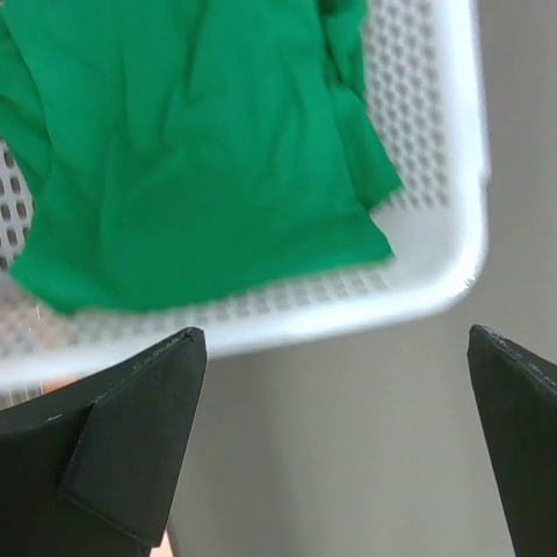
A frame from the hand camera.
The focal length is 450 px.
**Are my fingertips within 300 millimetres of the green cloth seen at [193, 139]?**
yes

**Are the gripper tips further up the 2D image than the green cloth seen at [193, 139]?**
no

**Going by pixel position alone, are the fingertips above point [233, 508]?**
yes

